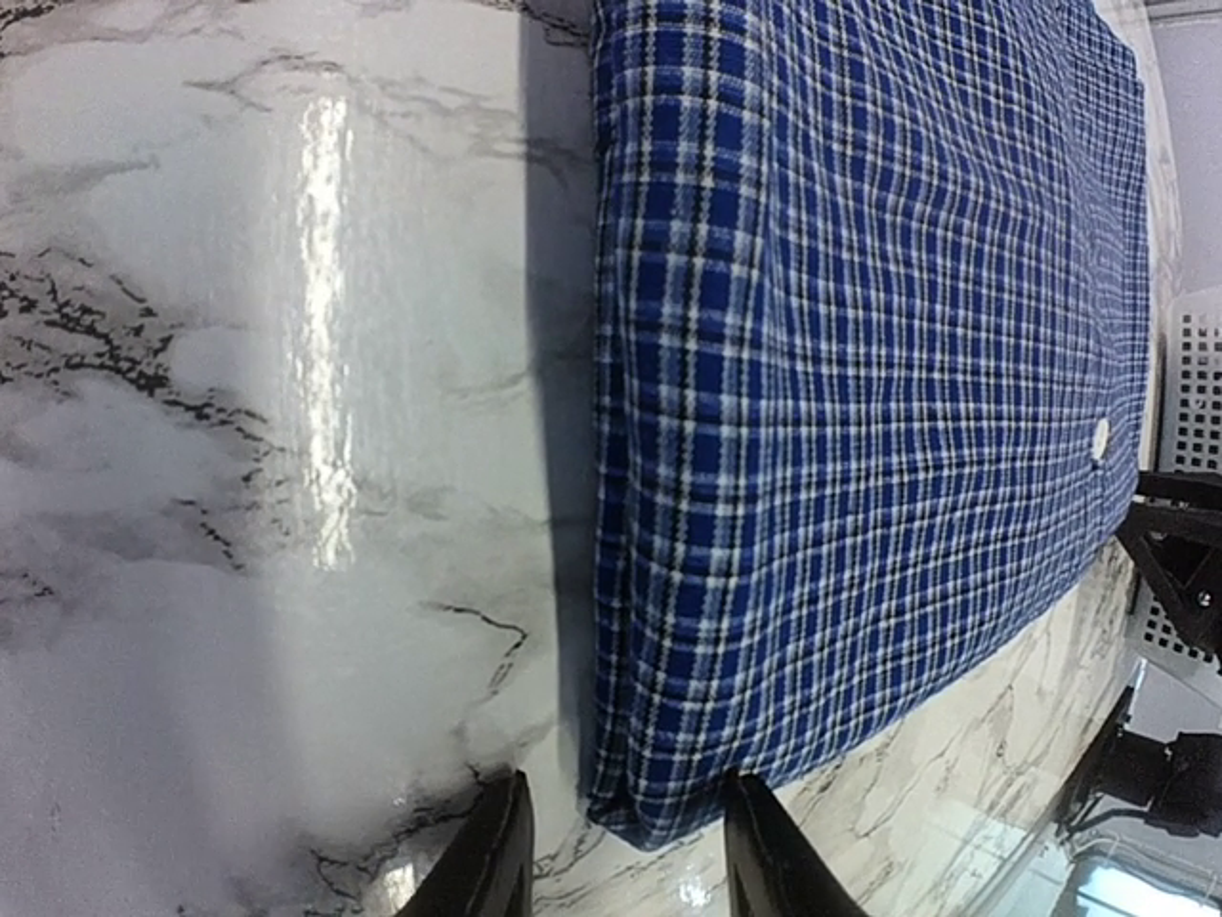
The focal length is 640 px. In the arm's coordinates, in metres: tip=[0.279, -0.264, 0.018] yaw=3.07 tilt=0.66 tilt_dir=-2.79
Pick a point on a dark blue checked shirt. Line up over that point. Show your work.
Dark blue checked shirt: at (875, 297)
Going straight down, the gripper lands at: (629, 806)
Error right in the picture ≈ 0.047 m
Error up in the picture ≈ 0.079 m
Picture right, in the arm's axes = (cos(yaw), sin(yaw)) = (cos(3.07), sin(3.07)) = (-0.997, 0.072)
Picture up, in the arm's axes = (-sin(yaw), cos(yaw)) = (-0.072, -0.997)
Move = error right × picture right + error up × picture up = 0.047 × (-0.997, 0.072) + 0.079 × (-0.072, -0.997) = (-0.053, -0.075) m
New position = tip + move = (0.279, -0.264) + (-0.053, -0.075) = (0.226, -0.339) m
Length of the move = √((-0.053)² + (-0.075)²) = 0.092 m
Lined up already (within 0.02 m)? 0.092 ≥ 0.02, so no
